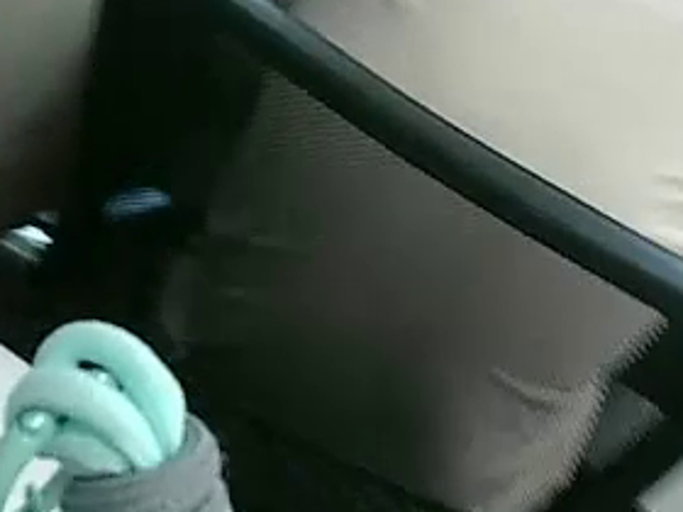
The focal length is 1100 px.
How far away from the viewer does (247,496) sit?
0.81 meters

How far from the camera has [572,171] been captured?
0.74 meters

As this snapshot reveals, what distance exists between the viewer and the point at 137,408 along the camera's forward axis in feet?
0.43

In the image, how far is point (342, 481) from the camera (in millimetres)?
813

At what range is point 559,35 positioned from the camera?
28.63 inches

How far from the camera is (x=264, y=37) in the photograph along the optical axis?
2.219 ft

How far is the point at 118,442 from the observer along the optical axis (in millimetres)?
126

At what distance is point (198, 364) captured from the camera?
851mm
